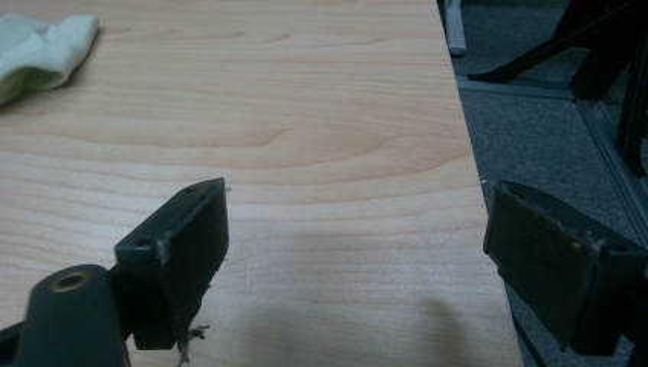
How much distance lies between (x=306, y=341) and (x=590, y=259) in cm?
8.3

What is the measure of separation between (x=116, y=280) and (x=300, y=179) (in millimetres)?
97

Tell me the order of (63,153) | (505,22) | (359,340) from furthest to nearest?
(505,22)
(63,153)
(359,340)

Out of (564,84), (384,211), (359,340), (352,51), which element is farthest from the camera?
(564,84)

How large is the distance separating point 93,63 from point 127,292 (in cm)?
21.3

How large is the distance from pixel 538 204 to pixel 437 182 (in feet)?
0.25

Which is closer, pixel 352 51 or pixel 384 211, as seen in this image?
pixel 384 211

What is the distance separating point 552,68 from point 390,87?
135.0cm

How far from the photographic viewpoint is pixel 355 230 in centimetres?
13.6

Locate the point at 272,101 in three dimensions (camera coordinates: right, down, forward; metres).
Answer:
(-0.029, -0.046, 0.189)

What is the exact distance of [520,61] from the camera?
1089mm

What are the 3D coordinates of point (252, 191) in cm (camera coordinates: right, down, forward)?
(-3.2, 0.4, 14.9)

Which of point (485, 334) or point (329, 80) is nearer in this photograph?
point (485, 334)

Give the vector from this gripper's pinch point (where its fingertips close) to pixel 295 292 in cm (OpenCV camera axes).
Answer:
(-1.9, 3.3, 0.7)

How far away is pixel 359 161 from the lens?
0.527 ft

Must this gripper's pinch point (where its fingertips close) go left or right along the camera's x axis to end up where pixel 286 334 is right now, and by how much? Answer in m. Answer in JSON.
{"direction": "left", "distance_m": 0.021}

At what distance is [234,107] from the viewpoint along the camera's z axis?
0.610 ft

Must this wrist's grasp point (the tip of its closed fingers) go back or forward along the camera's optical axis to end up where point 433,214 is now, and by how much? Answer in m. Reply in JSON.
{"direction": "forward", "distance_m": 0.029}

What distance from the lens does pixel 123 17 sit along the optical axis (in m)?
0.26

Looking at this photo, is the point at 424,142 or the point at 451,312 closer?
the point at 451,312

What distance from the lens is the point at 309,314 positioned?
11.5 centimetres

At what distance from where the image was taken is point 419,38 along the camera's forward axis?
0.23 metres

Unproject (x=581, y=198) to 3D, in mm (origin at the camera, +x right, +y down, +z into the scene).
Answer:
(677, 39, 864)

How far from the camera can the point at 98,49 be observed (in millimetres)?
225

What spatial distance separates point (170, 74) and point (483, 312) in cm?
21.1

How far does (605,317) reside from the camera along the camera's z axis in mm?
64

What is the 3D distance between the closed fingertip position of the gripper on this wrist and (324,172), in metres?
0.05
